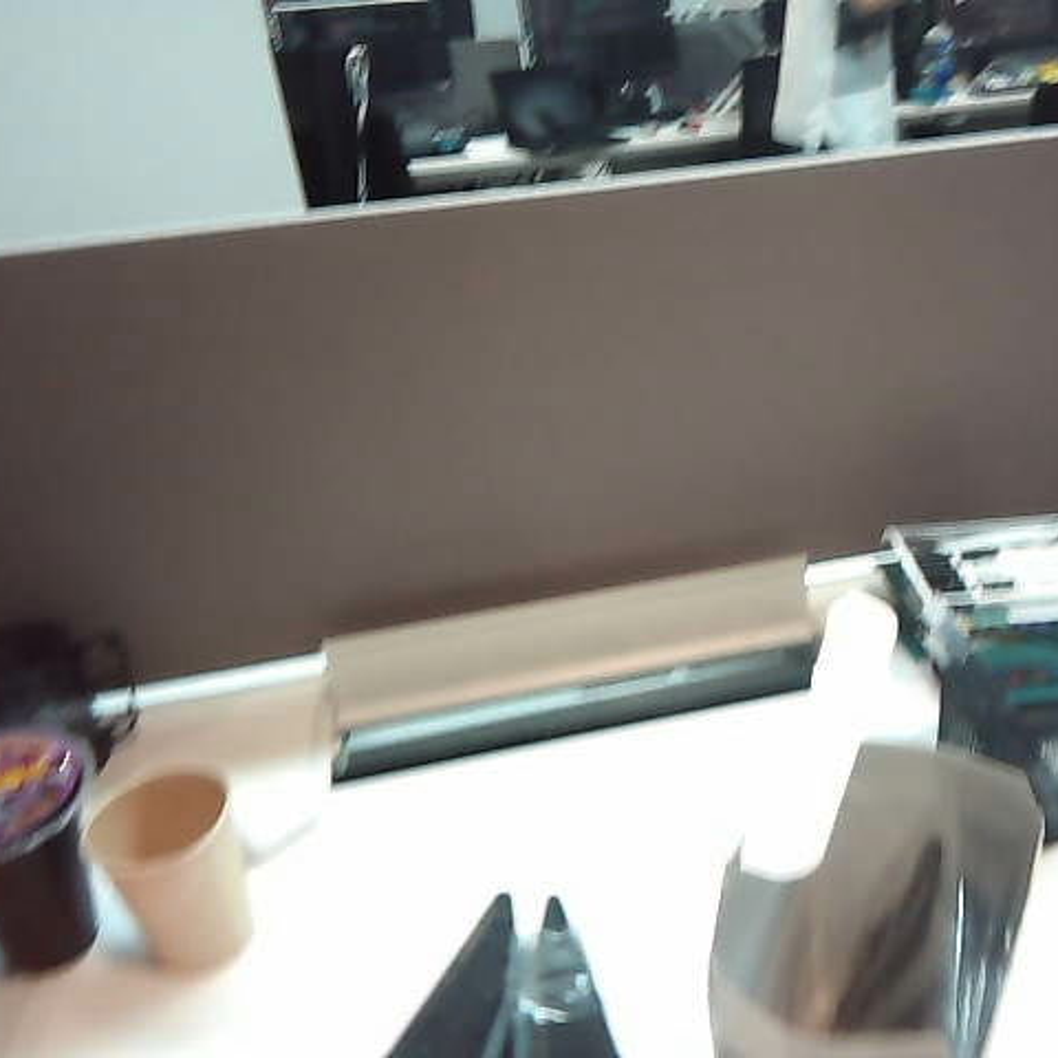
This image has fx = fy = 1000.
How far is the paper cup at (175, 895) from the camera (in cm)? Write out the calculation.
Physical span ≈ 10.3 cm
Edge pixels: (148, 779), (192, 968)
Span in the image = sqrt((192 - 148)^2 + (968 - 779)^2) = 194 px
Distance = focal length * physical span / span in the image = 1000 * 10.3 / 194 = 53.1 cm
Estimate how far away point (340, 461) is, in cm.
68.9
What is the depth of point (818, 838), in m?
0.27
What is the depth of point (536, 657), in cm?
75.9
